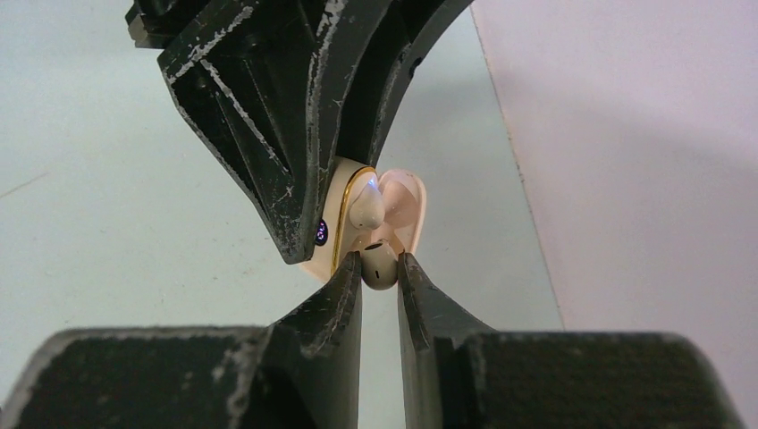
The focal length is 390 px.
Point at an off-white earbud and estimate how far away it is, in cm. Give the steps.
Position in the image: (377, 255)
Edge pixels: (379, 240), (379, 290)
Size in the image = 290 - 240 = 50 px
Actual size ≈ 1.8 cm
Depth = focal length · actual size / size in the image = 390 · 1.8 / 50 = 14.0 cm
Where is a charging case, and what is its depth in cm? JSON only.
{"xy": [341, 239], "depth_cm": 14.4}
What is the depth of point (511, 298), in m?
0.638
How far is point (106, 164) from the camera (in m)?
0.315
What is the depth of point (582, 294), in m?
0.706
